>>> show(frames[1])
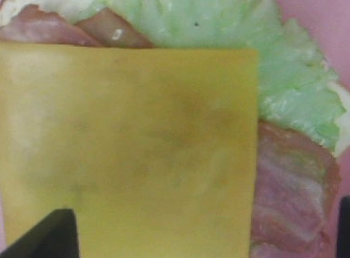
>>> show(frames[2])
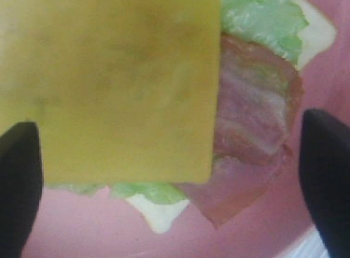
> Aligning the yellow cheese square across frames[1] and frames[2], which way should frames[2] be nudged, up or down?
down
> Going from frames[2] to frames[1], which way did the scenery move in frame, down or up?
down
